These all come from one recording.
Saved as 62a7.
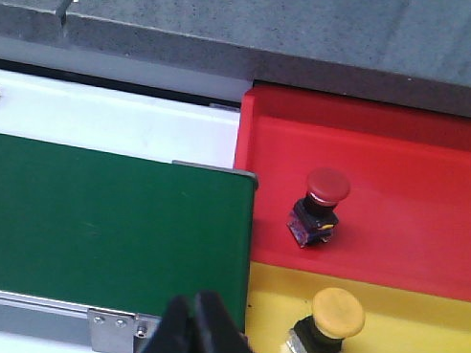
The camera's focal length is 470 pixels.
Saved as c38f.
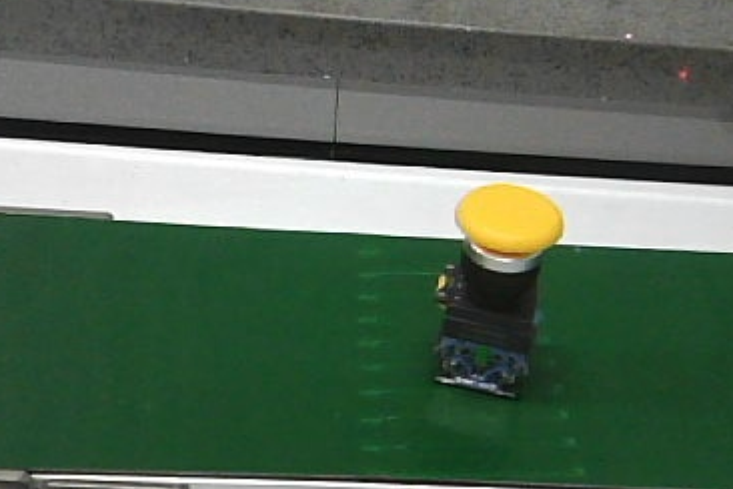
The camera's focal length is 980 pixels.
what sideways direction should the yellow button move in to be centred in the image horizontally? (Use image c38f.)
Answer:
left
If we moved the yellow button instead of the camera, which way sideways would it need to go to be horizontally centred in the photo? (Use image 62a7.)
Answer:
left
